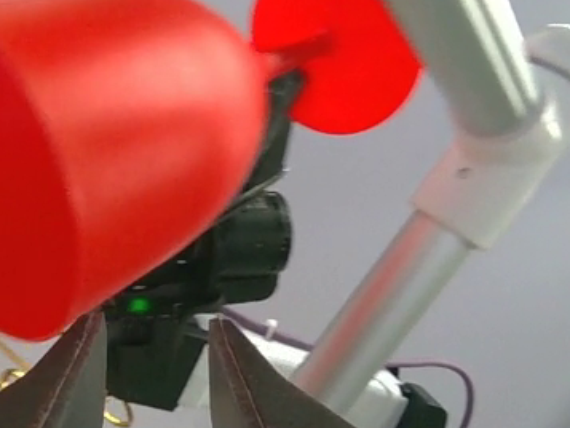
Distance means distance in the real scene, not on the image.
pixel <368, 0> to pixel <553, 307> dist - 32.1 inches
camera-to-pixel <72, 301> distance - 5.7 inches
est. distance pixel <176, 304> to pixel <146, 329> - 1.1 inches
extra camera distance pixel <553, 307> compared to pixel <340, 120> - 27.3 inches
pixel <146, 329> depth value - 16.1 inches
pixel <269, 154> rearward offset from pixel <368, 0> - 2.7 inches
